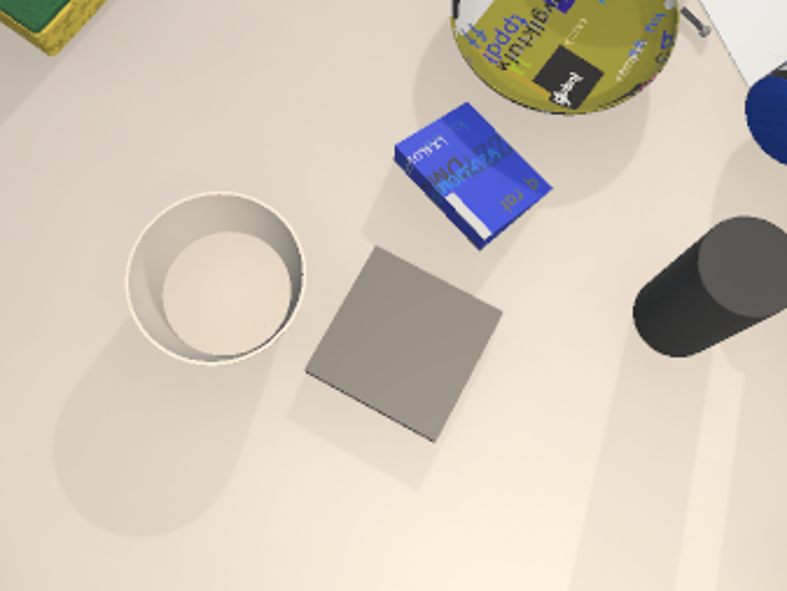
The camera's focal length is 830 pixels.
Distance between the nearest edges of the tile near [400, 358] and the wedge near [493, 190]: 2.6 centimetres
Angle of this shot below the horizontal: 75 deg
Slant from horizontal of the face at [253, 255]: 0 deg
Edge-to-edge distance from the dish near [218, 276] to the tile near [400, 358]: 1.8 centimetres
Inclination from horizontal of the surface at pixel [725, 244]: 0 deg
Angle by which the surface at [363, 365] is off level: 0 deg
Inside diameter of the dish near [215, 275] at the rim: 8.2 centimetres
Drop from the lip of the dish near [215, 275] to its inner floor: 3.0 centimetres
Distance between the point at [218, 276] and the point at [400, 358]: 10.3 centimetres
